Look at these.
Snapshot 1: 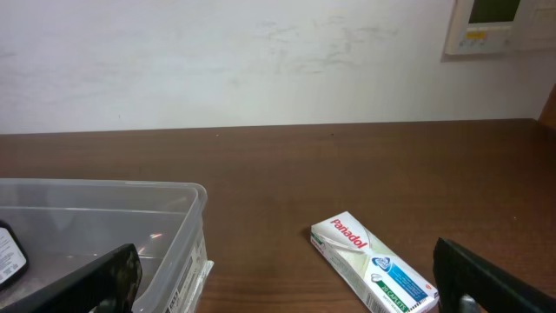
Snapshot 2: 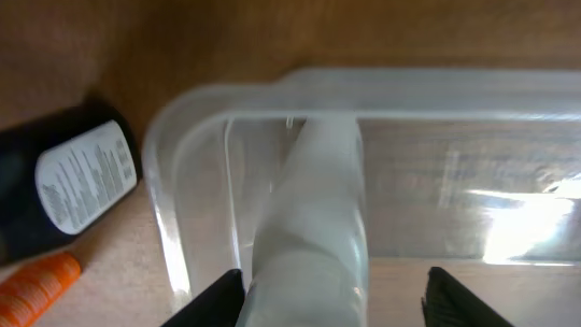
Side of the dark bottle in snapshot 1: left.
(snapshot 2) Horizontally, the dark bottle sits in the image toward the left.
